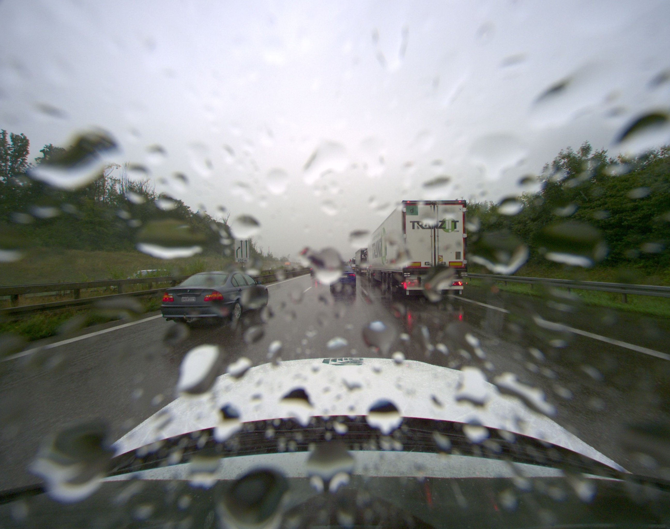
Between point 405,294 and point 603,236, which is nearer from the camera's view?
point 405,294

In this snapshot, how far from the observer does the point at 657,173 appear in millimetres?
11336

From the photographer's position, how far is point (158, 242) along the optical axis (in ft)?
234

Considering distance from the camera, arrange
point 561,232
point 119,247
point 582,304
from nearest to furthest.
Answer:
point 582,304 < point 561,232 < point 119,247

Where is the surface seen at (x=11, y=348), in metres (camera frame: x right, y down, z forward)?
(-6.80, 1.75, 5.19)

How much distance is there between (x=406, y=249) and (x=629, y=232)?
34.8 ft

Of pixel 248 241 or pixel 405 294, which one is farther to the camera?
pixel 248 241

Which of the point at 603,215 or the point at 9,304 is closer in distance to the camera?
the point at 9,304

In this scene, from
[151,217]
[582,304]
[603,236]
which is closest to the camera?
[582,304]

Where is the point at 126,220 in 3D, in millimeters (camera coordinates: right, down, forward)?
(-57792, -11320, 67942)

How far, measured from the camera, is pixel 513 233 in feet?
58.0

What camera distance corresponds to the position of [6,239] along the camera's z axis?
3916 centimetres

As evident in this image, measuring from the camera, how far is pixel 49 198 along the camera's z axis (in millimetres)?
60312

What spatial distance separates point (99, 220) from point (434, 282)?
222 ft

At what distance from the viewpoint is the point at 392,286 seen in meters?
10.2

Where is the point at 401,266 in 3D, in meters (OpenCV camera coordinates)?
(2.49, 0.13, 10.16)

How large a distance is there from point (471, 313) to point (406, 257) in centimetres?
320

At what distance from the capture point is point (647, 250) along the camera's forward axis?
11418mm

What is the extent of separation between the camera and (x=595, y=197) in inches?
514

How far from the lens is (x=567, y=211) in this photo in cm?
1417

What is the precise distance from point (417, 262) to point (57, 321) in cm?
1077

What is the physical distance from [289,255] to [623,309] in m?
19.2

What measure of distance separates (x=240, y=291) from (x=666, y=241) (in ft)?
55.2
